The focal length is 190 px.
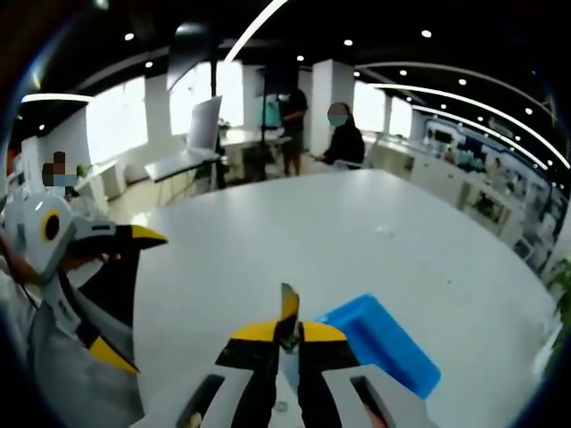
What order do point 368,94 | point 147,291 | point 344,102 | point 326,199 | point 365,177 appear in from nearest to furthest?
point 147,291 → point 326,199 → point 365,177 → point 344,102 → point 368,94

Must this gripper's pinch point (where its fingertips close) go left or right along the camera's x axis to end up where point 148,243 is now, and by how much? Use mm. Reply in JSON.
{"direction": "left", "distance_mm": 171}

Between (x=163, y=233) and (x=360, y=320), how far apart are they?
0.501 meters

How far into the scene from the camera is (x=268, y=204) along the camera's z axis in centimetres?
56.9

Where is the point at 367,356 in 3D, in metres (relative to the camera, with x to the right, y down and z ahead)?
(0.109, 0.179, 0.199)

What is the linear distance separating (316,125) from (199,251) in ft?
12.736

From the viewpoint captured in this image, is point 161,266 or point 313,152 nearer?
point 161,266

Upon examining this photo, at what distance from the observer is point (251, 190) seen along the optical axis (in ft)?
2.182

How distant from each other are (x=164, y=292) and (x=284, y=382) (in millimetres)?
257

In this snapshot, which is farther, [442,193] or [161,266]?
[442,193]

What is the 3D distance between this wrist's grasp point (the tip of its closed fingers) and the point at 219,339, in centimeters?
17.4

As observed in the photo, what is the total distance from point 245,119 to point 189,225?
13.410ft

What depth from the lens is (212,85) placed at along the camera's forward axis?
1.937 ft

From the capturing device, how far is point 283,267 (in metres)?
0.354

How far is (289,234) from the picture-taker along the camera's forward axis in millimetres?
444

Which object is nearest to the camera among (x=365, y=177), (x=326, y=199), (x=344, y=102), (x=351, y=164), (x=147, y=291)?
(x=147, y=291)

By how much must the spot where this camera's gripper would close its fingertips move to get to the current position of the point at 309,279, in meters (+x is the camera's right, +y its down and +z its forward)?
(0.034, 0.033, 0.203)

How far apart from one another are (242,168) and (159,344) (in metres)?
2.737

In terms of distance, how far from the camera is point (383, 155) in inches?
116.80

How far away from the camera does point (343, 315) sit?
22.8 cm

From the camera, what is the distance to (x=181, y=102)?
2.796m

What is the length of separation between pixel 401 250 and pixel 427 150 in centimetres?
511.9

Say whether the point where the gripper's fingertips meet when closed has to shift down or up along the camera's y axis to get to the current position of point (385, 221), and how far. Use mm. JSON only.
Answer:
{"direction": "up", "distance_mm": 76}

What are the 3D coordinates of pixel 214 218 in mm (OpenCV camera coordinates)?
(-204, -21, 498)

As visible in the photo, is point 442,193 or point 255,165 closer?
point 442,193

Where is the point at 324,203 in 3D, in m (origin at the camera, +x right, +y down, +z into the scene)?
(0.113, -0.071, 0.580)

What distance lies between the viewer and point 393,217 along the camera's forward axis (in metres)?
0.528
